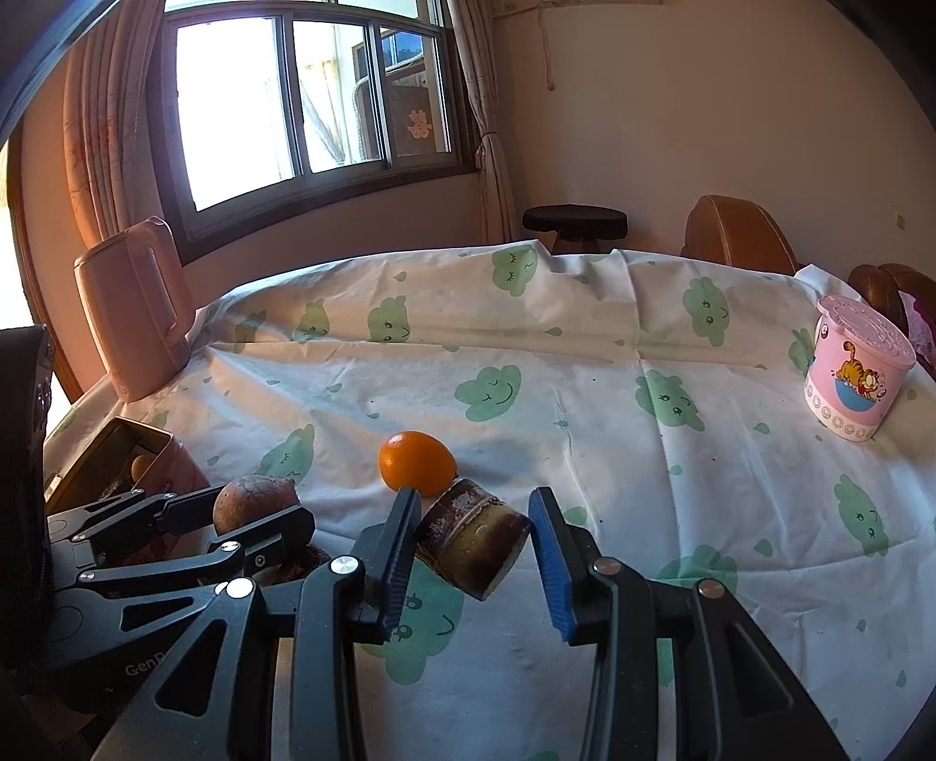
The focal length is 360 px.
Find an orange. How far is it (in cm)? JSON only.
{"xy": [410, 458], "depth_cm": 17.2}
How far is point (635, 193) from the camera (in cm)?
178.9
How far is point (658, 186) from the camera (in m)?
1.683
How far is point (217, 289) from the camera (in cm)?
94.3
